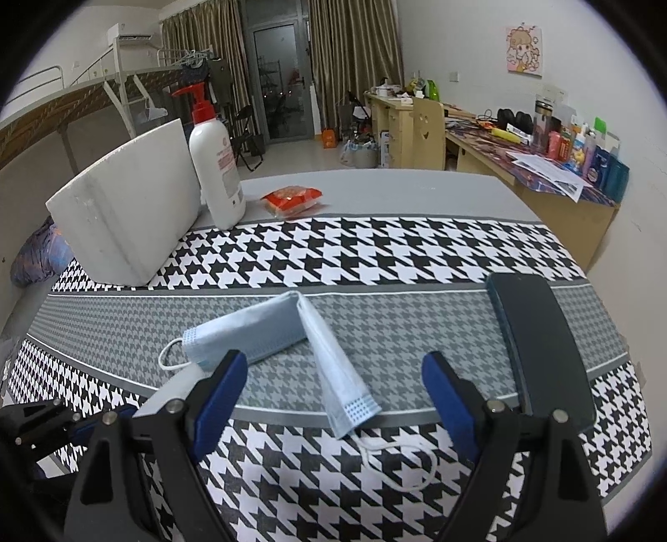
Of point (x=194, y=365) and point (x=469, y=454), the camera is closer to point (x=469, y=454).
The estimated distance from point (x=243, y=443) to point (x=143, y=313) is 18.7 cm.
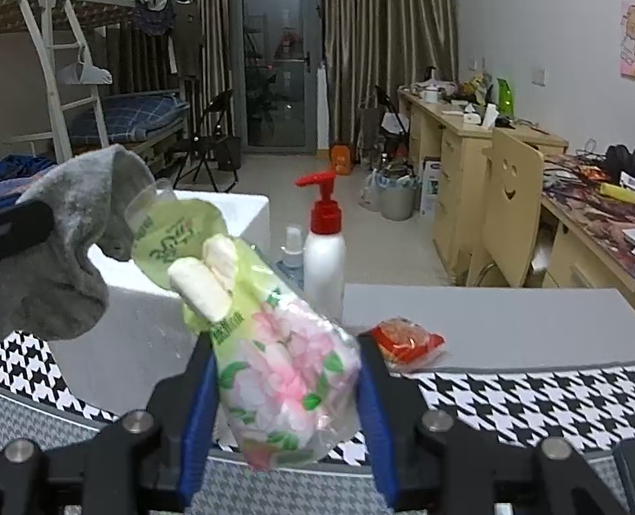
Of point (x=411, y=336) and point (x=425, y=225), the camera is closer to point (x=411, y=336).
The estimated distance from point (x=266, y=80) to point (x=411, y=336) is 377.6 cm.
